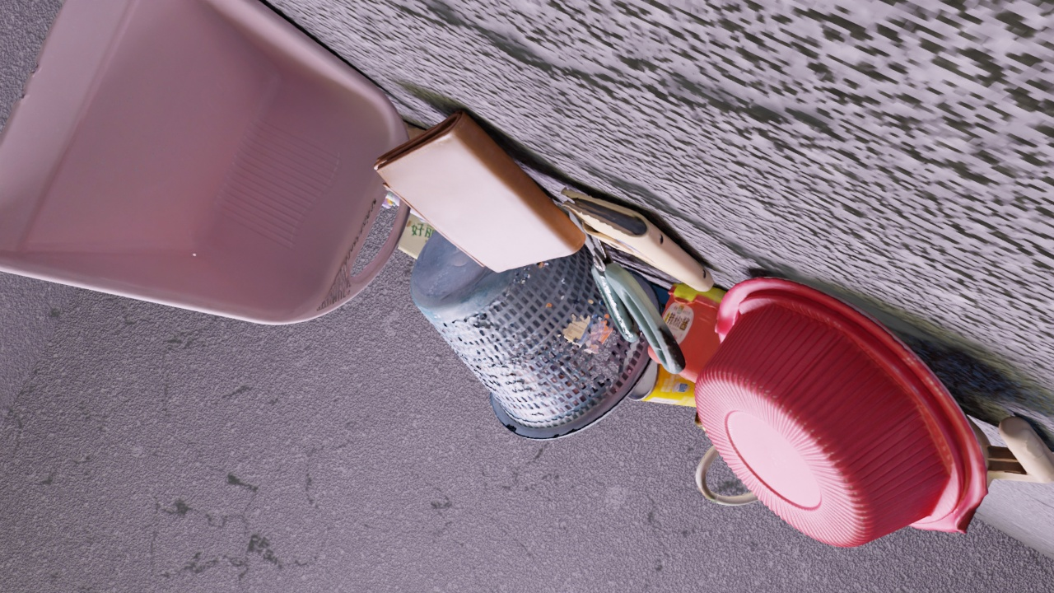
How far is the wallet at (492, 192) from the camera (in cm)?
54.9
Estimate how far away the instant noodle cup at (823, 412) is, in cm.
46.7
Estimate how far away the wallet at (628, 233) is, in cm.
54.4
